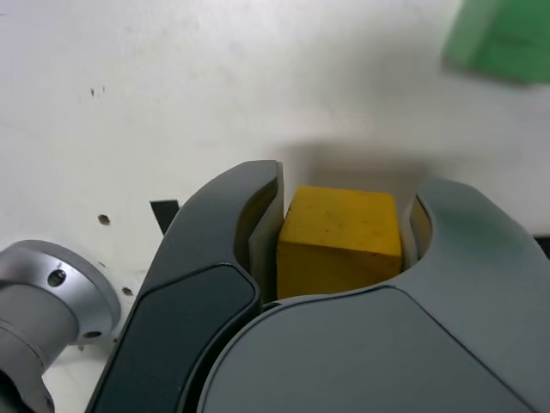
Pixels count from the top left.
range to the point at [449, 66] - 15.0 centimetres
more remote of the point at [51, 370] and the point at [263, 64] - The point at [51, 370]
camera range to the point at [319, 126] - 17.4 centimetres
